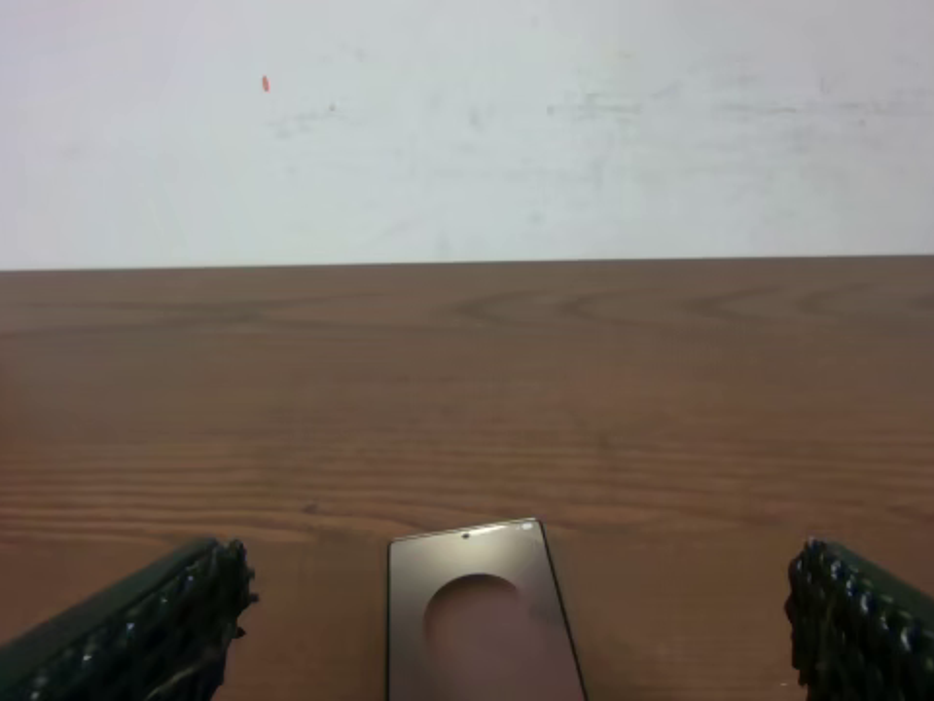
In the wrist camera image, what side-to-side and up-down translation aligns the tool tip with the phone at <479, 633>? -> left: 0.017 m, then down: 0.156 m
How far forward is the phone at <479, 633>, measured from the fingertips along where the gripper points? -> 0.119 m
